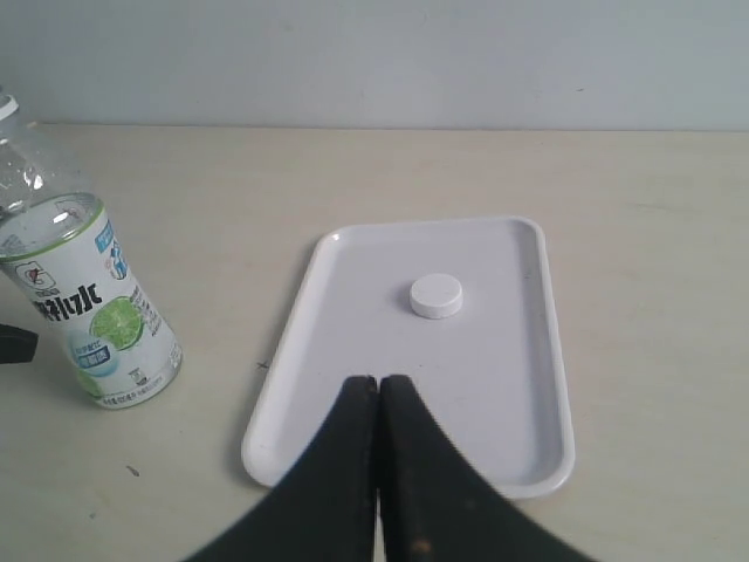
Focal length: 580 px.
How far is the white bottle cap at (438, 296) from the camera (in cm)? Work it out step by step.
Real size ≈ 3.9 cm
Edges: (411, 296), (462, 296)
Apparent size = 462 - 411 = 51 px
Depth = focal length * real size / apparent size = 580 * 3.9 / 51 = 44.4 cm
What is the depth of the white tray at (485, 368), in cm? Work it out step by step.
Real size ≈ 19.8 cm
Edges: (274, 358), (561, 358)
Apparent size = 561 - 274 = 287 px
Depth = focal length * real size / apparent size = 580 * 19.8 / 287 = 40.0 cm
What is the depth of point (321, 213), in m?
0.584
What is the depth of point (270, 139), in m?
0.745
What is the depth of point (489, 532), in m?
0.066
